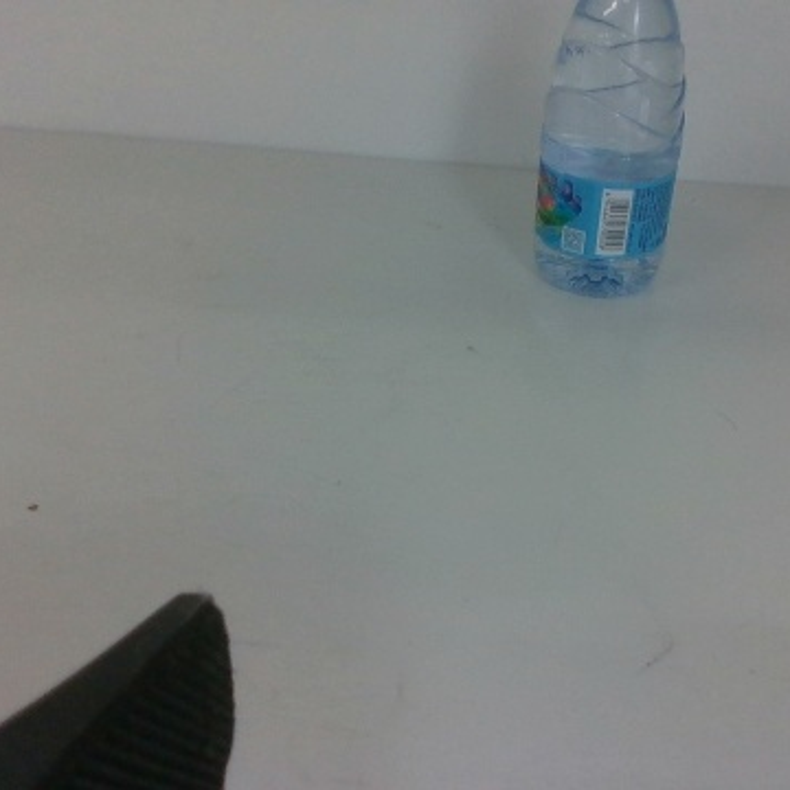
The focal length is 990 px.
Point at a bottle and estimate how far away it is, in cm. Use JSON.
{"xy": [613, 123], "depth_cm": 44.0}
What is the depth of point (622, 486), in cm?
36.1
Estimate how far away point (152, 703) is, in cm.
9.5
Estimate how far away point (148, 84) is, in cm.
60.6
